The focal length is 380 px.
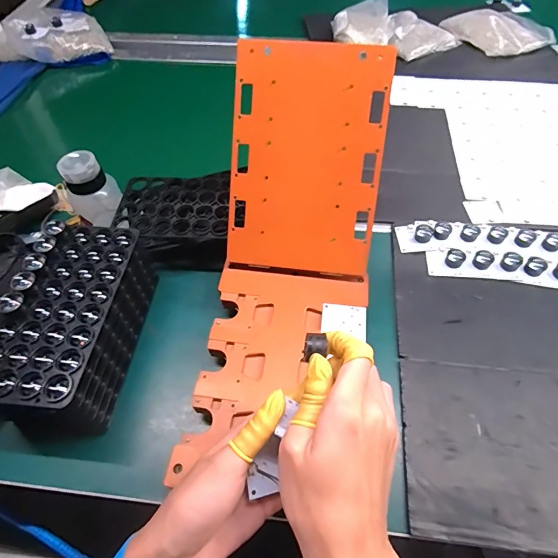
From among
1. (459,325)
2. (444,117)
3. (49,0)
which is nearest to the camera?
(459,325)

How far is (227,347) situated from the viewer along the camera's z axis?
1.307 ft

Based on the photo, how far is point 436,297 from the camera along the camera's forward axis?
1.507 feet

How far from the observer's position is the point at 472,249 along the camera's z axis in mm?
493

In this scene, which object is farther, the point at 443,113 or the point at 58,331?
the point at 443,113

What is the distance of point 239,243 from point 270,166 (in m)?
0.09

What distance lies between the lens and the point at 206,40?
2.753ft

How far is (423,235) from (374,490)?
13.84 inches

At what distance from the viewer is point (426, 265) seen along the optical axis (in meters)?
0.48

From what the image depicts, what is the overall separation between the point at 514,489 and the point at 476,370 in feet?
0.36

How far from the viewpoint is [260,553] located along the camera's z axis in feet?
1.48

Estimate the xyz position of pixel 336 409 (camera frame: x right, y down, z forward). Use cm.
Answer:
(3.4, 7.8, 22.9)

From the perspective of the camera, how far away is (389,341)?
0.42 meters

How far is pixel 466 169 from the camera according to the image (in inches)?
22.95

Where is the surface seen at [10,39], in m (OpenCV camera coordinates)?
(-0.559, -0.499, 0.794)

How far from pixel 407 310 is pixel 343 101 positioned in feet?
0.79

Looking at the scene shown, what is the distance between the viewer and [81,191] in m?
0.45

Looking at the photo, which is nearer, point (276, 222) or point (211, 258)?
point (276, 222)

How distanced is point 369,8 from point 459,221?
54.5cm

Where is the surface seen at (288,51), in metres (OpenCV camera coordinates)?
(0.010, -0.231, 0.388)

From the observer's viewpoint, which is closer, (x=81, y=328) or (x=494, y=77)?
(x=81, y=328)

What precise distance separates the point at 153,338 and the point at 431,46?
773mm

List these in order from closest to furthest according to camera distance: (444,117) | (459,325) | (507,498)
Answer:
(507,498) → (459,325) → (444,117)
